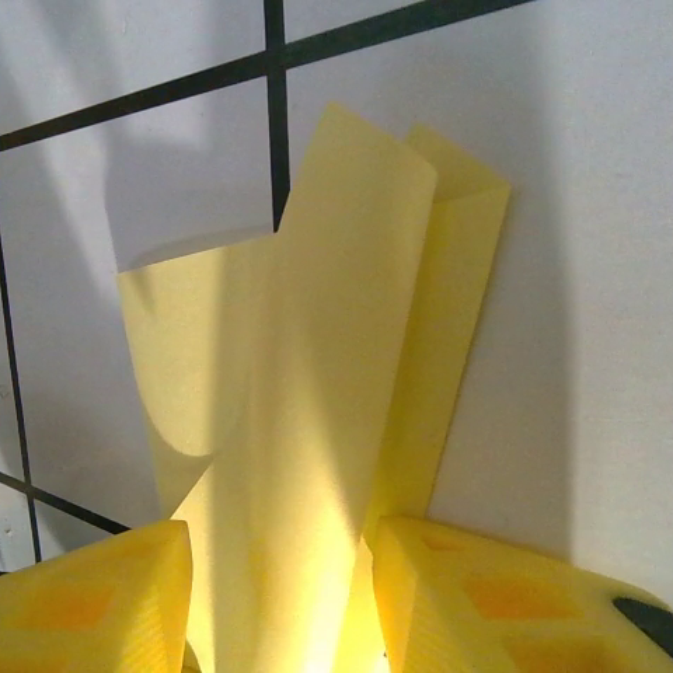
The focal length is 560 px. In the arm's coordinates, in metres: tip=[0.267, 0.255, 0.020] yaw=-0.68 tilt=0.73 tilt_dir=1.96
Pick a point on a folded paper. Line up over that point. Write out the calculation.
Folded paper: pixel (313, 365)
Spot straight below the gripper: (300, 534)
Error right in the image ~ 0.003 m
Error up in the image ~ 0.031 m
Image right, in the arm's axes = (cos(yaw), sin(yaw)) = (cos(-0.68), sin(-0.68)) = (0.778, -0.629)
Image up, in the arm's axes = (-sin(yaw), cos(yaw)) = (0.629, 0.778)
Move = error right * image right + error up * image up = 0.003 * (0.778, -0.629) + 0.031 * (0.629, 0.778) = (0.022, 0.022) m
New position = tip + move = (0.267, 0.255) + (0.022, 0.022) = (0.289, 0.277) m
Length of the move = sqrt(0.022**2 + 0.022**2) = 0.031 m
Already lined up (within 0.02 m)? 0.031 >= 0.02, so no
